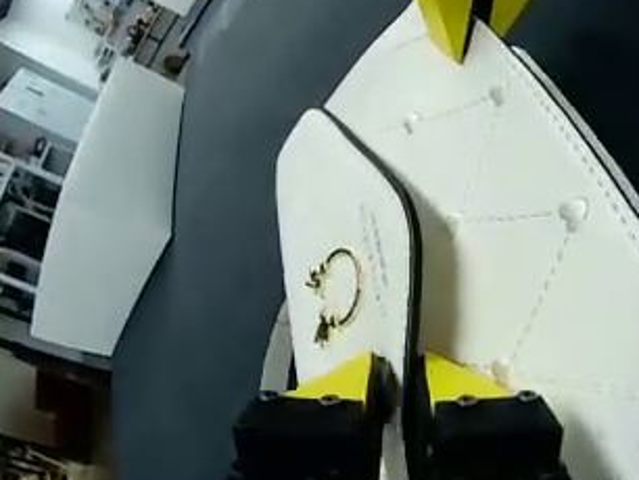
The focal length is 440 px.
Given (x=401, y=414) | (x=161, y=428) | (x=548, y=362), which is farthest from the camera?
(x=161, y=428)

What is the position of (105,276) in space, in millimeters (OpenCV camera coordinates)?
(-285, 52, 537)

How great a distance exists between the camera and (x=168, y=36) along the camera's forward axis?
14.808ft

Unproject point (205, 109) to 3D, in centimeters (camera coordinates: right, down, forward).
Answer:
(-16.4, -17.8, 59.0)

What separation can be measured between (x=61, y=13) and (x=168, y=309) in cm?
562.9

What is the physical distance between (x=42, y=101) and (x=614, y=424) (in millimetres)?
5203

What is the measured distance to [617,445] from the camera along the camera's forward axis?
0.225 feet

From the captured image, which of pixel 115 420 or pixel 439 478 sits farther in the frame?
pixel 115 420

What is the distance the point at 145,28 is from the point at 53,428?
4260 mm

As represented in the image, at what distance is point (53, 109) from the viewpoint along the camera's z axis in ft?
13.104

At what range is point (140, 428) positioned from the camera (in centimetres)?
45.9

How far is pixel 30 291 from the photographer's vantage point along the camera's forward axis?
251.7cm

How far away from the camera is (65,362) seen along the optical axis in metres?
2.809

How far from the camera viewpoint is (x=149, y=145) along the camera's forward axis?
23.50 inches

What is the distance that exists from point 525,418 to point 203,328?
1.096 feet

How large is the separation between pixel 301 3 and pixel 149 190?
29.4 cm

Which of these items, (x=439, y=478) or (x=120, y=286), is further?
(x=120, y=286)

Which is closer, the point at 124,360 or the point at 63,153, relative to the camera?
the point at 124,360

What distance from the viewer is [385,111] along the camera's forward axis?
17.0cm

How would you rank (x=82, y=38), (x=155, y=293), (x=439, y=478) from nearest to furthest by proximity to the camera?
(x=439, y=478), (x=155, y=293), (x=82, y=38)

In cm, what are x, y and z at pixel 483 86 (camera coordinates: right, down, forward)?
(5.0, -4.8, 12.5)

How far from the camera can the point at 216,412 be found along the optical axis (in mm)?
317

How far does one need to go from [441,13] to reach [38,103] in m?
5.064
